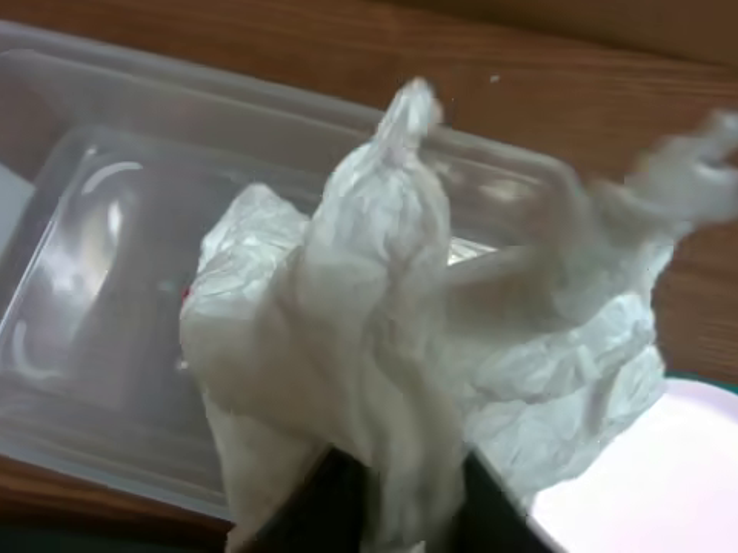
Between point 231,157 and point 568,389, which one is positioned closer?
point 568,389

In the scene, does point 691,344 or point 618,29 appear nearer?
point 691,344

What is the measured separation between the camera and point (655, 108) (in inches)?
13.81

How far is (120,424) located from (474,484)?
0.929ft

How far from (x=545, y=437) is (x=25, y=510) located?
0.299 meters

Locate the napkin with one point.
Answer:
(418,321)

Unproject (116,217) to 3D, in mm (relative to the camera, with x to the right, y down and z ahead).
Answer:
(-164, -38, 335)

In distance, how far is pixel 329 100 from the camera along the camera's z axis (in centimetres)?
24.4

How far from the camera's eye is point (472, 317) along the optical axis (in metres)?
0.102

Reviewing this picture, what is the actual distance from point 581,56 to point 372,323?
36.2 centimetres

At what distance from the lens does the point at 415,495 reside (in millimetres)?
78

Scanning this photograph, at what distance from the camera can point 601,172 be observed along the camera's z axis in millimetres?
338

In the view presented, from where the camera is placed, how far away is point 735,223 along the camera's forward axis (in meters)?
0.324

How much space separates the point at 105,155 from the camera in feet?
1.127

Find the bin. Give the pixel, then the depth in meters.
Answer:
(49, 292), 0.321 meters

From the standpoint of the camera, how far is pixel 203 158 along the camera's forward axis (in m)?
0.338

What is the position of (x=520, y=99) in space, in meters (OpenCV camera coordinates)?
(0.110, -0.129, 0.356)

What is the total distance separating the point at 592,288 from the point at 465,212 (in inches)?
6.89
